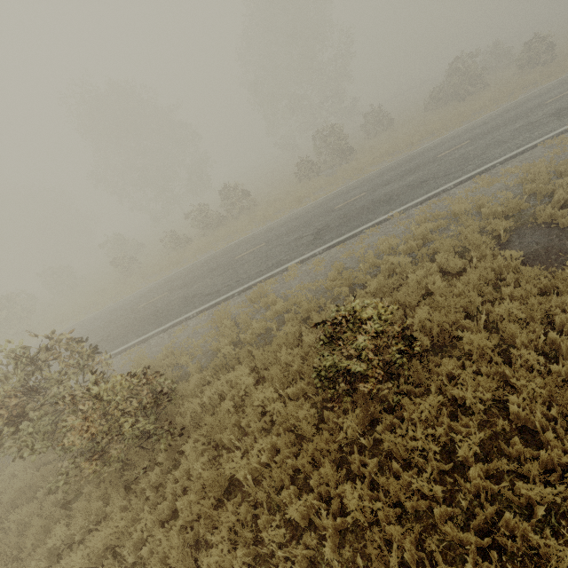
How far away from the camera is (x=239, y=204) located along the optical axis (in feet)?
77.6

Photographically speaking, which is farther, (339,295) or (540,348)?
(339,295)

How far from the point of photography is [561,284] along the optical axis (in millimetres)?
5383

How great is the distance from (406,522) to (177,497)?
3956 mm

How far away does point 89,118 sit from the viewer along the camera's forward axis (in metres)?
33.2

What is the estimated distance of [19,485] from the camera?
725 cm

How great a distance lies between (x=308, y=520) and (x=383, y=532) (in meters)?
1.13

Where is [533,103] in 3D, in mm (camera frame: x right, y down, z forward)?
(13250, -9579, 15062)

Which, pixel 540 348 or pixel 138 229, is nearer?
pixel 540 348

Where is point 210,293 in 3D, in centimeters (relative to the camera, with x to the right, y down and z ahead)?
(-327, 42, 1268)

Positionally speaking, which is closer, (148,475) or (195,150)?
(148,475)

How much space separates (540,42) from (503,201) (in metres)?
22.5

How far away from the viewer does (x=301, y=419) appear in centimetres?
551

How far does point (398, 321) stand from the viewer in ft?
21.4

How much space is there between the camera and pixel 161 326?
478 inches

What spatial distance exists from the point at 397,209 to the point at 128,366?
40.3 ft

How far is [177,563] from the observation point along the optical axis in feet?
13.9

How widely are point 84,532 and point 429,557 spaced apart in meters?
6.48

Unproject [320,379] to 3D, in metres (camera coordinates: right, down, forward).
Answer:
(0.64, 1.67, 4.97)

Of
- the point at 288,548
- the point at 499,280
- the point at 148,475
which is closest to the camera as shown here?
the point at 288,548

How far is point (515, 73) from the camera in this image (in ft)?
75.7

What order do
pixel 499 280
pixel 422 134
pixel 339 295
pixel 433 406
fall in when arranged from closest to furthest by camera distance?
pixel 433 406
pixel 499 280
pixel 339 295
pixel 422 134
